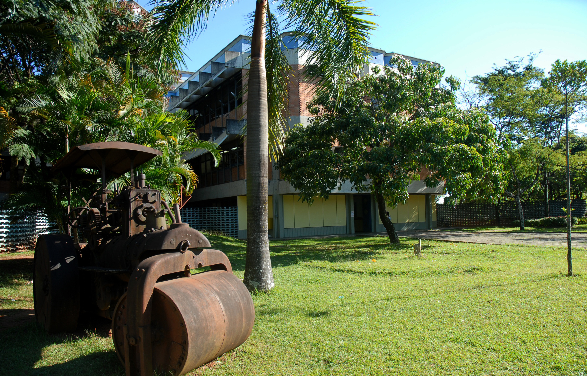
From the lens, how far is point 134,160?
18.0 feet

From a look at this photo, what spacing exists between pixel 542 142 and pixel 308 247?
19.3 meters

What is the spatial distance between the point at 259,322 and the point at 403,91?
34.2ft

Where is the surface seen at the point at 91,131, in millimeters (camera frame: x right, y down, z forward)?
(-4715, -1322, 9023)

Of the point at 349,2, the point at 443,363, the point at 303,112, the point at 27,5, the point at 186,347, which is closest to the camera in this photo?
the point at 186,347

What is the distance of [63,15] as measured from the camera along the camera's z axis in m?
9.98

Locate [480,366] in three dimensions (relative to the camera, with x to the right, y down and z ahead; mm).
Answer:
(1844, 1760, 3816)

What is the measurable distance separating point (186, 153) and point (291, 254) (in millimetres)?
12476

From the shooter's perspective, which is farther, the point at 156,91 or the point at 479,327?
the point at 156,91

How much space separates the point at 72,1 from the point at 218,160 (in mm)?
5818

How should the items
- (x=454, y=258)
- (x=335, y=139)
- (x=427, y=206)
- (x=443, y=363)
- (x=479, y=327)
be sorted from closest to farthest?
(x=443, y=363), (x=479, y=327), (x=454, y=258), (x=335, y=139), (x=427, y=206)

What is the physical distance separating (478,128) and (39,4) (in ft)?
44.2

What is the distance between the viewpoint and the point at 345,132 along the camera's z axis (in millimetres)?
13719

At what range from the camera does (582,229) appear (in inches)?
832

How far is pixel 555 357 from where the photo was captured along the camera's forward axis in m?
3.94

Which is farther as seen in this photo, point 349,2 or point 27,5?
point 27,5

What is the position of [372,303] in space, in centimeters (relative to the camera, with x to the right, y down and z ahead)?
(128, 188, 629)

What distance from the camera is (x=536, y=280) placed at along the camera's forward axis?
7438 millimetres

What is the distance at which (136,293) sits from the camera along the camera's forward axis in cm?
335

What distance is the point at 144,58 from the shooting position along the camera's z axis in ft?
39.5

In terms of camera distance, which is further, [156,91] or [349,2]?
[156,91]

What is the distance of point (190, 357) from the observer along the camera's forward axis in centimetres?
334

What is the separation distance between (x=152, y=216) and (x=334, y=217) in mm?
18779
